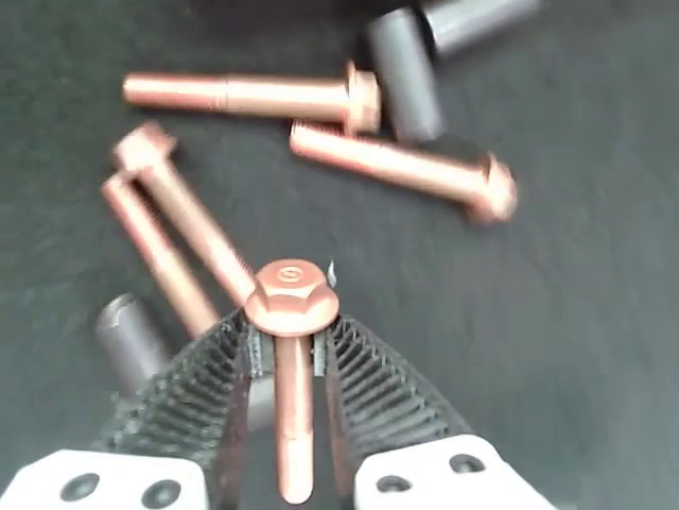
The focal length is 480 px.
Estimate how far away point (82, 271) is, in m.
0.161
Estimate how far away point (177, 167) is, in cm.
15.3
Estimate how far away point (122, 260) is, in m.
0.161
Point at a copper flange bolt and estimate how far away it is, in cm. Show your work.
Position in the image: (347, 101)
Edge pixels: (158, 107), (379, 96)
Size in pixels = sqrt((379 - 158)^2 + (107 - 96)^2) = 221 px
Real size ≈ 6.7 cm
Depth = focal length * real size / size in pixels = 480 * 6.7 / 221 = 14.6 cm
